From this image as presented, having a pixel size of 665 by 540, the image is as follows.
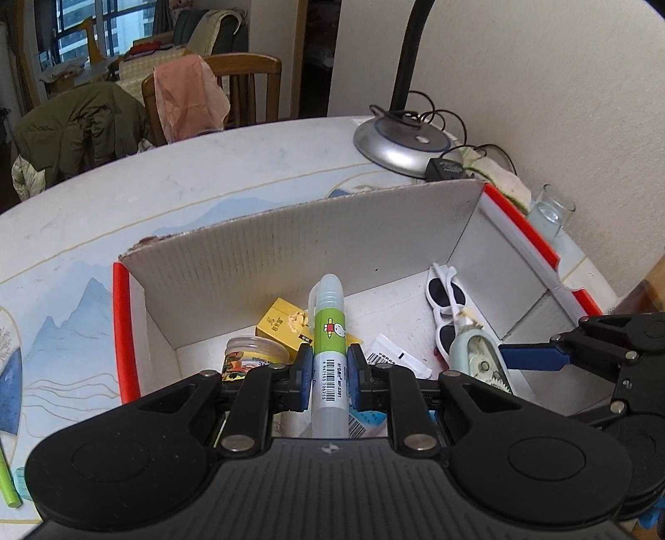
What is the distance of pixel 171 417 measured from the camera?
2.51 inches

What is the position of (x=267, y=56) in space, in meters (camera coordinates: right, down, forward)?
(-0.198, -0.710, 0.804)

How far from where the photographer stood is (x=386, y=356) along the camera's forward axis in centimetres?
23.3

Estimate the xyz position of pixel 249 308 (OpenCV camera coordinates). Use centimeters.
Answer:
(-6.0, 2.4, 23.2)

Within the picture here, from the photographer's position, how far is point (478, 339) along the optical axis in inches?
7.44

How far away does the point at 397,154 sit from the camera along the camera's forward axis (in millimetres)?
420

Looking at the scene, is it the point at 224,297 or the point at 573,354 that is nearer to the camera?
the point at 573,354

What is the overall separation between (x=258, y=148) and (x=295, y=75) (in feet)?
5.865

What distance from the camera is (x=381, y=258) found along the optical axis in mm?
259

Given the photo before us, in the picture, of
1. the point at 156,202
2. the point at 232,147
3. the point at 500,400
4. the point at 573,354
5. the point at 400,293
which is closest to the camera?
the point at 500,400

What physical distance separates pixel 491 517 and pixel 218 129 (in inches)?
44.29

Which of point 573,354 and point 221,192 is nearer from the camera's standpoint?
point 573,354

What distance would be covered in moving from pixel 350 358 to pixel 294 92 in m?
2.199

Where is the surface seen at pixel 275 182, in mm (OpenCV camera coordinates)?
(-68, -120, 380)

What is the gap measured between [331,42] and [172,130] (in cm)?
285.1

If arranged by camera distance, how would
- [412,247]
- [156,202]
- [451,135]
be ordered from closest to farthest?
1. [412,247]
2. [156,202]
3. [451,135]

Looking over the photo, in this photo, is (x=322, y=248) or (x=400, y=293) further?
(x=400, y=293)

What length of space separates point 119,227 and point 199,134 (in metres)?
0.745

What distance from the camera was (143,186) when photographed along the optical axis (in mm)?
359

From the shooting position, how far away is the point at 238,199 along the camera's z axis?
35.4cm

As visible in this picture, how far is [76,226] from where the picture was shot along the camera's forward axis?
0.303 metres

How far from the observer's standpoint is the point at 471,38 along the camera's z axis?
45.2 centimetres

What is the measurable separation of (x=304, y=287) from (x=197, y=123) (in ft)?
2.998
